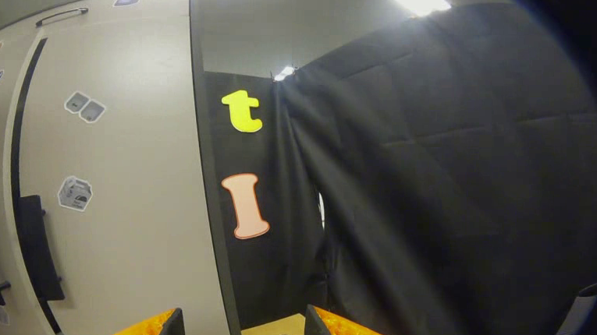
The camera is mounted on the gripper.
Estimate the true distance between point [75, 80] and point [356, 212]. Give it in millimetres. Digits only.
970
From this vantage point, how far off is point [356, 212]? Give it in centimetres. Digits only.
96.3
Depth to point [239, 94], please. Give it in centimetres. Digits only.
120.5
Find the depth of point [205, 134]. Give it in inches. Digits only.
11.6
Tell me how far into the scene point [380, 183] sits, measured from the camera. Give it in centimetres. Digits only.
89.8
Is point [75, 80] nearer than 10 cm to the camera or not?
no
